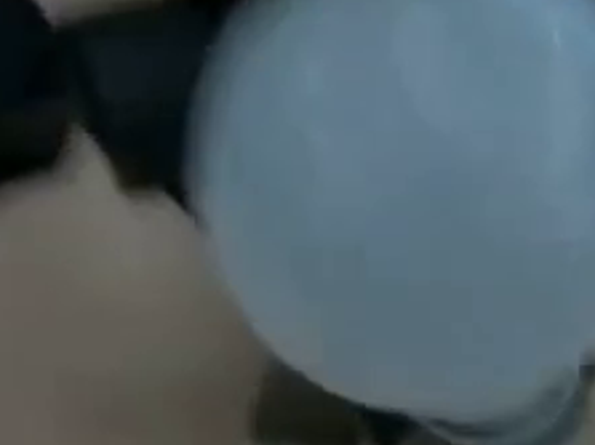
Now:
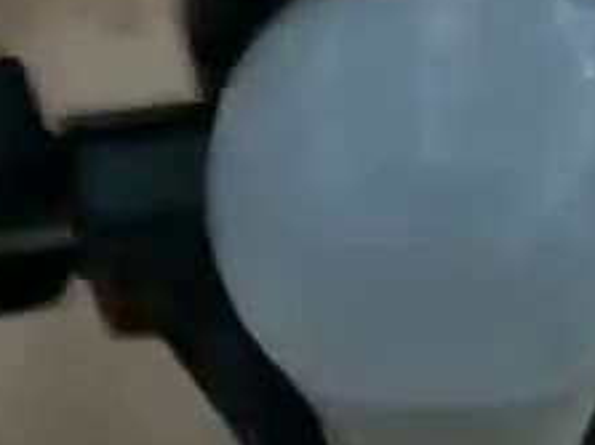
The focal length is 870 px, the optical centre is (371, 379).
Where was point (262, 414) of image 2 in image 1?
hidden
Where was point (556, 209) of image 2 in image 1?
moved
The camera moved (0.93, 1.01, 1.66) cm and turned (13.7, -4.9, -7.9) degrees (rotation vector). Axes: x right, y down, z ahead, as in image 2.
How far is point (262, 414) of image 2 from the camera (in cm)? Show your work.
In image 1: hidden, so can't triangulate
Depth by eye ~ 13.9 cm
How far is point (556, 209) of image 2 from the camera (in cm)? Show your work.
In image 1: it moved, so can't triangulate
Depth by eye ~ 8.4 cm
